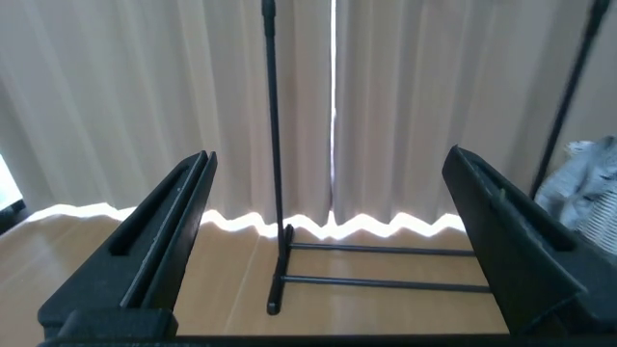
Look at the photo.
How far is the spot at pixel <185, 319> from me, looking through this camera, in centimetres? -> 93.8
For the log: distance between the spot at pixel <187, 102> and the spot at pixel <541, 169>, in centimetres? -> 111.7
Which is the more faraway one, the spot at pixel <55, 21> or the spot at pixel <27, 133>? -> spot at pixel <27, 133>
